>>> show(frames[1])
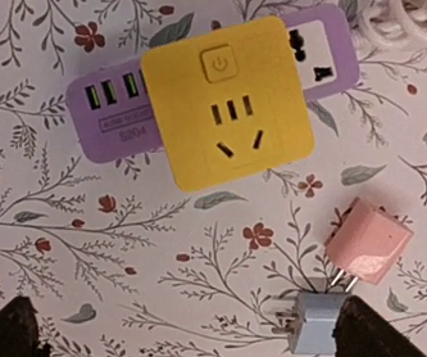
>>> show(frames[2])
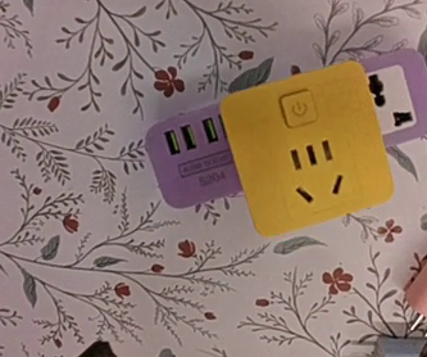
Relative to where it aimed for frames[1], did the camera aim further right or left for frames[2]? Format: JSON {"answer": "left"}
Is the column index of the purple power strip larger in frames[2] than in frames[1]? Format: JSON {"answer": "yes"}
